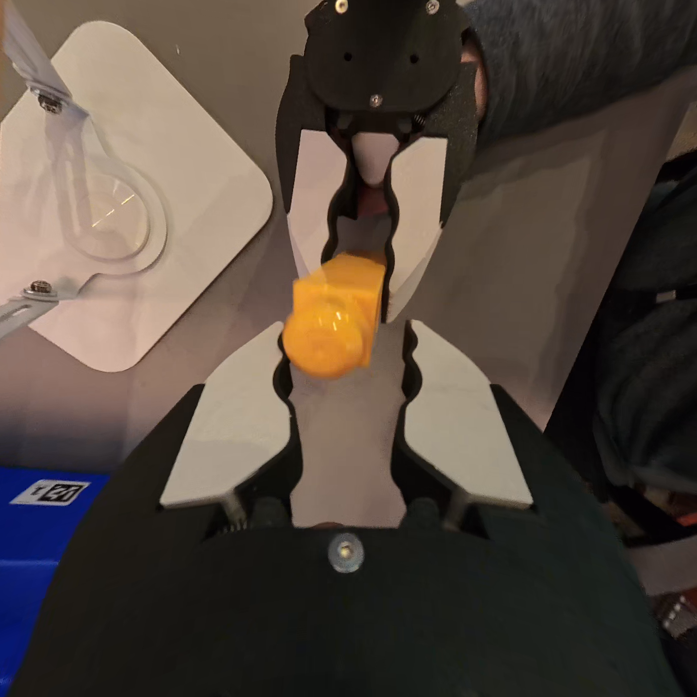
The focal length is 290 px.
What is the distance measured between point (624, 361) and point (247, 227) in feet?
1.354

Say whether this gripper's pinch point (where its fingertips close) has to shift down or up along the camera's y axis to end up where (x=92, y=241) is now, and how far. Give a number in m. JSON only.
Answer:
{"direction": "up", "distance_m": 0.073}

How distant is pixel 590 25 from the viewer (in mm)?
193

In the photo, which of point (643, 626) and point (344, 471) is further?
point (344, 471)

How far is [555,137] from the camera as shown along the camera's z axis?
27.3 centimetres

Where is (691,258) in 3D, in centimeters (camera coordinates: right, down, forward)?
(31.1, -8.2, 26.6)

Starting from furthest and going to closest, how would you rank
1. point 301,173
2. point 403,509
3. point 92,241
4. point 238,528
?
point 403,509 → point 92,241 → point 301,173 → point 238,528

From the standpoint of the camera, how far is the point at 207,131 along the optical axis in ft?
0.749

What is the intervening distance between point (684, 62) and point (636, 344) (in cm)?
23.9

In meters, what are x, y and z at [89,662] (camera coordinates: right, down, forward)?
(-0.034, 0.041, 0.038)

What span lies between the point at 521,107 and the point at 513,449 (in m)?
0.266

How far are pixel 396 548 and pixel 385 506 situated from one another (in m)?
0.345

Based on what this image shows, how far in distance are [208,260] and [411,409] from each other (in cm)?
23.9

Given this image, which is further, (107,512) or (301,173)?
(301,173)

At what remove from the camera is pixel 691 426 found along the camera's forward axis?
274 mm

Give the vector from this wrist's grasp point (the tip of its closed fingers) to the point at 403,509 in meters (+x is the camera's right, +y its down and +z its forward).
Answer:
(0.068, 0.209, 0.218)

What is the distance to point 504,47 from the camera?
0.188 m

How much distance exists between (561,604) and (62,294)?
0.333 metres

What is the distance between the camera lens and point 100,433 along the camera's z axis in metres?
0.279

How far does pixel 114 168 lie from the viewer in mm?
221

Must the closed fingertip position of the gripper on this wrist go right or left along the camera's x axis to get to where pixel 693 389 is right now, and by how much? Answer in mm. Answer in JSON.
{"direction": "right", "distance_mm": 318}

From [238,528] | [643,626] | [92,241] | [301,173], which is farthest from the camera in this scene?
[92,241]

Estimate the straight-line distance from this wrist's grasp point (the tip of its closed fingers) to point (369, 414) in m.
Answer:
0.196

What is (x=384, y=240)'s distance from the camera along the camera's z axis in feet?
0.897

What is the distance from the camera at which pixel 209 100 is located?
22.6cm

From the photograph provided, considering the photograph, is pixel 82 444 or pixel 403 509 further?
pixel 403 509

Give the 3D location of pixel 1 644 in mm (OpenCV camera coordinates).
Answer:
(-346, 295, 292)
